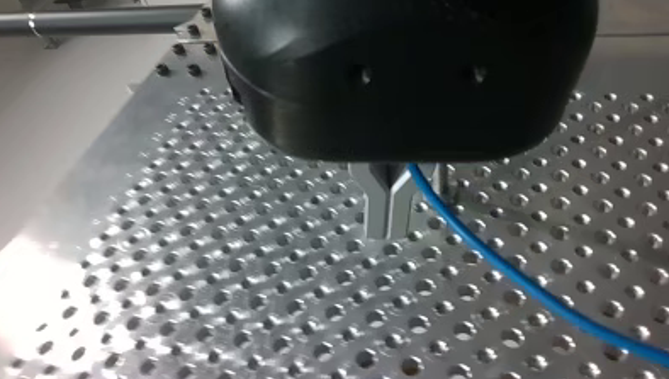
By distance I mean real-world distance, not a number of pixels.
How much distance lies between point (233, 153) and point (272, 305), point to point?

0.124 m

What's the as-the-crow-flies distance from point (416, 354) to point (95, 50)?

2.127 m

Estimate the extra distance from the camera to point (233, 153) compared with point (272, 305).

0.087 m

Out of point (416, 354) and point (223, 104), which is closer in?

point (416, 354)

